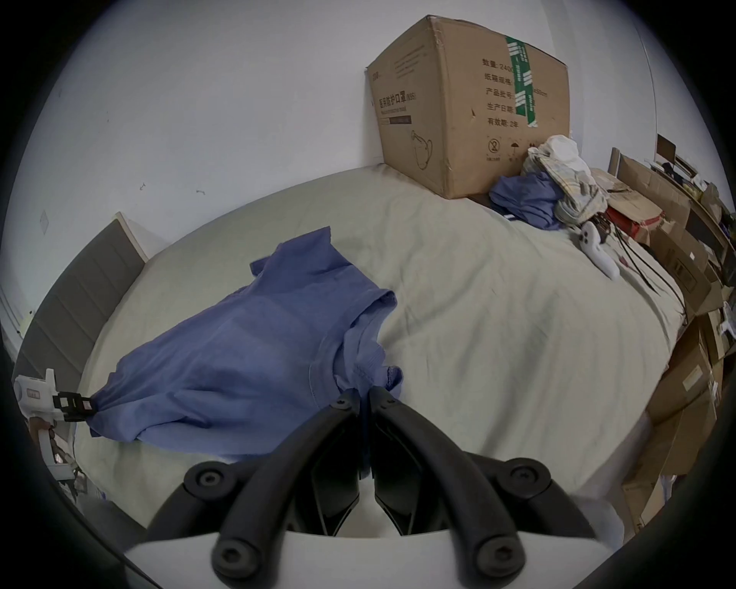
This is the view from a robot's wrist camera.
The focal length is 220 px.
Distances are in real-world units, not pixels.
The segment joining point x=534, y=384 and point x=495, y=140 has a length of 57.1 centimeters.
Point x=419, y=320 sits 26.1 centimeters from the camera.
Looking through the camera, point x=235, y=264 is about 45.7 centimeters away.
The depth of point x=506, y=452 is 13.5 centimeters.
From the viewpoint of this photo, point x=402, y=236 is 40.1 centimeters away.
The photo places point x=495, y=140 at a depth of 40.8 centimeters.
